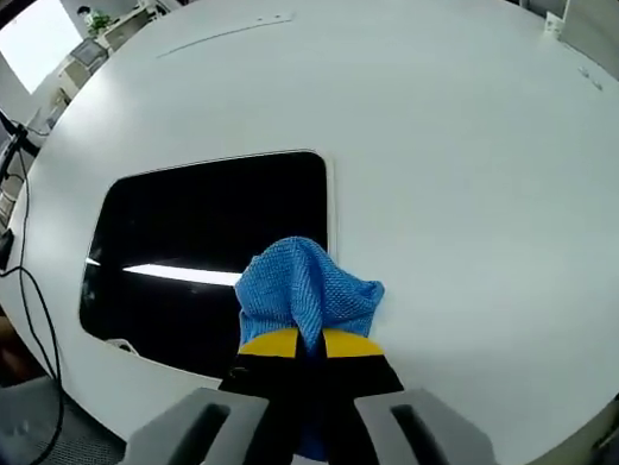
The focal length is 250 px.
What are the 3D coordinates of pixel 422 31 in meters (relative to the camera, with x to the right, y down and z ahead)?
(0.183, -0.307, 0.266)

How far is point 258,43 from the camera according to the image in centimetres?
28.0

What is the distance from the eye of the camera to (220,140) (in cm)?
20.2

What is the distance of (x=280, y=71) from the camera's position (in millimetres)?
237

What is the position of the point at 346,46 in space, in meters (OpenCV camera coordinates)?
(0.050, -0.231, 0.249)

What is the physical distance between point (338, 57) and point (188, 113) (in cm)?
18.3

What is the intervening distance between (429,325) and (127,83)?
554mm

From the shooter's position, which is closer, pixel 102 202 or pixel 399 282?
pixel 399 282

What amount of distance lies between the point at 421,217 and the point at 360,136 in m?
0.08

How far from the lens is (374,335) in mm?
132

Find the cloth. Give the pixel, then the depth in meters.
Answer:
(305, 291), 0.108 meters

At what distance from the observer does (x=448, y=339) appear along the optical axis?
0.410ft

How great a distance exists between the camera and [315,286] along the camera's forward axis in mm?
111

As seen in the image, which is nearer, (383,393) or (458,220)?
(383,393)

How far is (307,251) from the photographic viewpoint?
0.392 feet

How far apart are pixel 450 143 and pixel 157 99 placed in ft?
1.15

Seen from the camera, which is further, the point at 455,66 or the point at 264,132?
the point at 455,66

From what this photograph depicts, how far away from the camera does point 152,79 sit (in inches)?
11.48
